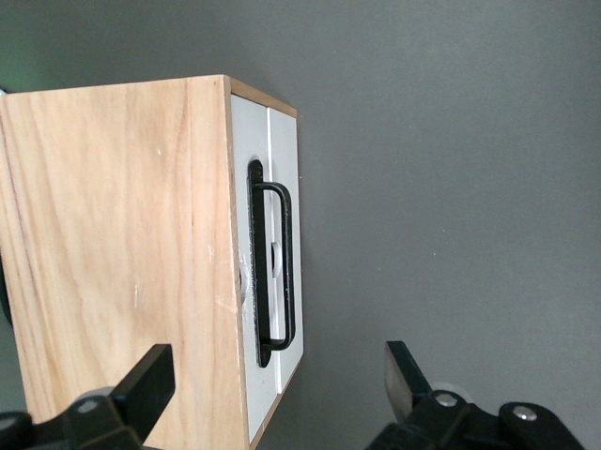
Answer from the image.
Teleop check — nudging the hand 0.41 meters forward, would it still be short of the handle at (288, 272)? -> no
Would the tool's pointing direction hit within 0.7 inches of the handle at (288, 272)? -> yes
